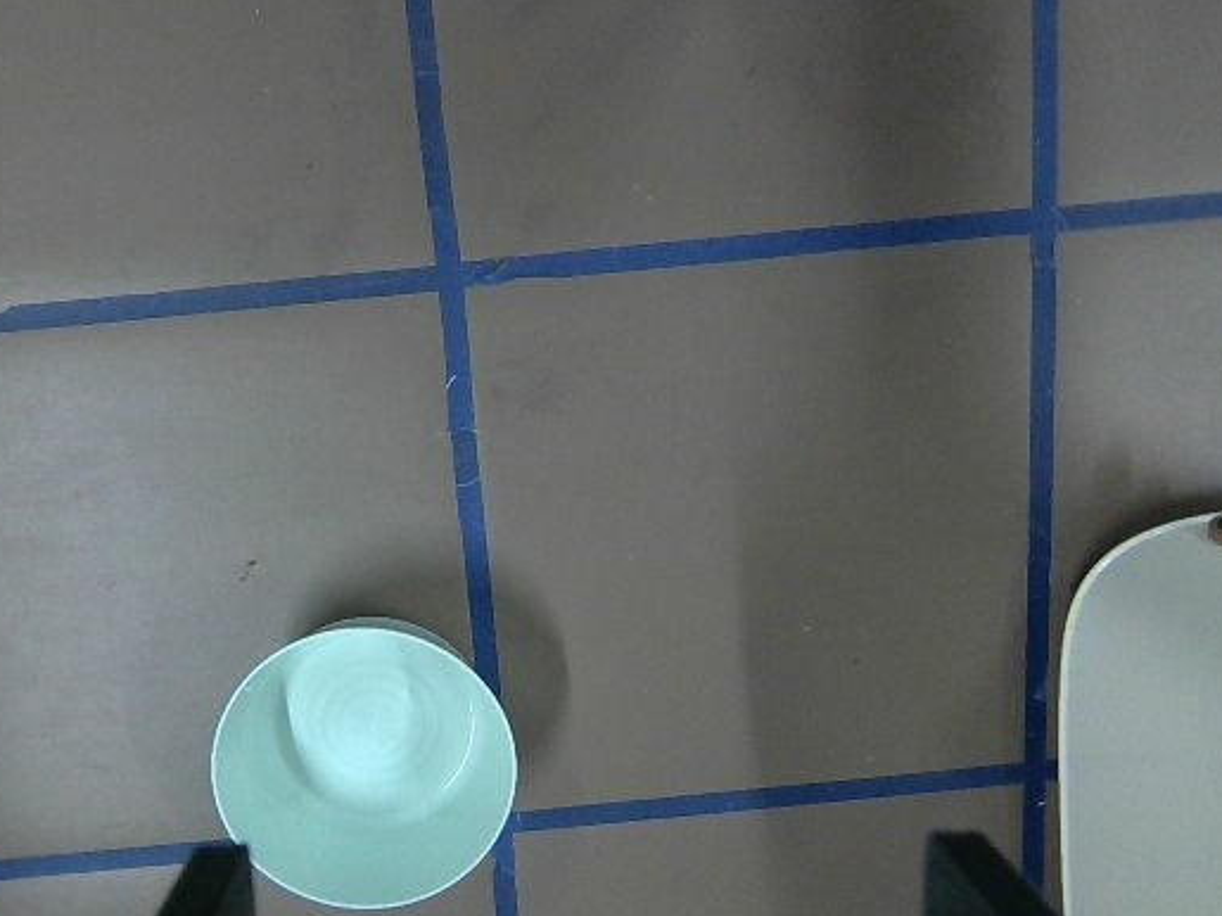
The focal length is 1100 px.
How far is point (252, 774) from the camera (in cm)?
45.1
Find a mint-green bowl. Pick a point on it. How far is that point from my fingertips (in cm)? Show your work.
Where the fingertips would meet: at (584, 870), depth ≈ 16.0 cm
Mint-green bowl: at (361, 751), depth ≈ 47.4 cm
Forward = object depth - fingertip depth = 47.4 - 16.0 = 31.4 cm
Right of the fingertips ≈ -7.5 cm
Down from the fingertips ≈ 6.7 cm
Distance = √(forward² + right² + down²) = √(31.4² + (-7.5)² + 6.7²) = 33.0 cm
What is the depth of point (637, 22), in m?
0.417
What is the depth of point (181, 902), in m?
0.127
